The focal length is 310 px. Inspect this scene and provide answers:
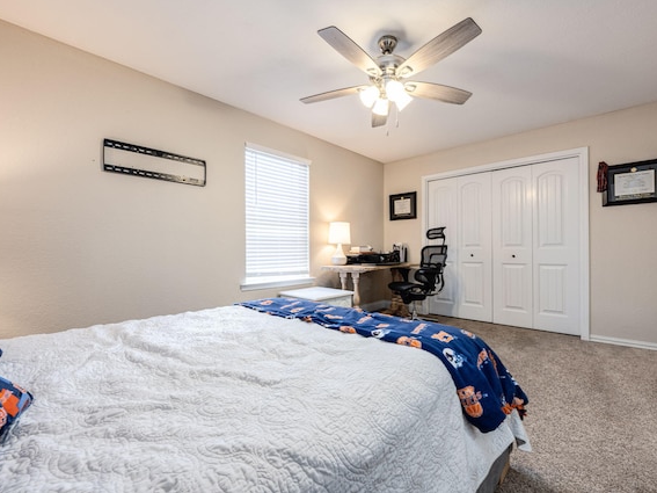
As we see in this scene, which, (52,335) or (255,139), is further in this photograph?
(255,139)

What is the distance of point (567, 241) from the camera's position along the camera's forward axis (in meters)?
3.47

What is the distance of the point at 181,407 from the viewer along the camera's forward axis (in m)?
0.82

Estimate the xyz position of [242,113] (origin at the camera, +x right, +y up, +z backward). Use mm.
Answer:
(-877, 1373, -3242)

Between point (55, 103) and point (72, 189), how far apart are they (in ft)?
1.91

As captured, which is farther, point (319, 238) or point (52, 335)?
point (319, 238)

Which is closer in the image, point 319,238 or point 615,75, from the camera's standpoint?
point 615,75

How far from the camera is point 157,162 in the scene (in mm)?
2651

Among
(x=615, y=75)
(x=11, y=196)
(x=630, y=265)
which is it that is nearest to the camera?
(x=11, y=196)

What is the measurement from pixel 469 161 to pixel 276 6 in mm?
3227

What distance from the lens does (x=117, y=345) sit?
135 cm

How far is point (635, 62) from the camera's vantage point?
2.34 metres

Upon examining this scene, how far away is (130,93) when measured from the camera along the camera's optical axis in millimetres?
2518

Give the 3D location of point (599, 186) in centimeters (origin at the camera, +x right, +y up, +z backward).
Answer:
(286, 63, -322)

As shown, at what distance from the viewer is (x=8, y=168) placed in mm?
2037

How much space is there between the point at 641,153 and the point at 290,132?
3654mm

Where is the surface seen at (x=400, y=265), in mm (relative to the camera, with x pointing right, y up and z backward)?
(999, -255, -4288)

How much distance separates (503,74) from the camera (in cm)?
252

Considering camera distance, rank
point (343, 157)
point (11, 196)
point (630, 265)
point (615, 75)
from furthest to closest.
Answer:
point (343, 157)
point (630, 265)
point (615, 75)
point (11, 196)

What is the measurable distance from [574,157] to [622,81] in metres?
0.95

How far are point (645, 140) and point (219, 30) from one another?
400 cm

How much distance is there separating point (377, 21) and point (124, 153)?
208 centimetres

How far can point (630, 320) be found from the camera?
309cm
